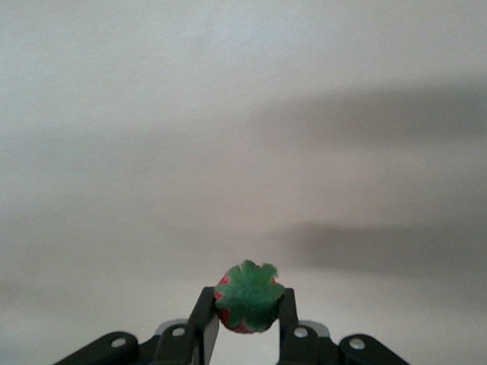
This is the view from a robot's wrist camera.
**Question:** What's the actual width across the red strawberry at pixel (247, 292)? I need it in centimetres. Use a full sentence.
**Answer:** The red strawberry at pixel (247, 292) has a width of 3 cm.

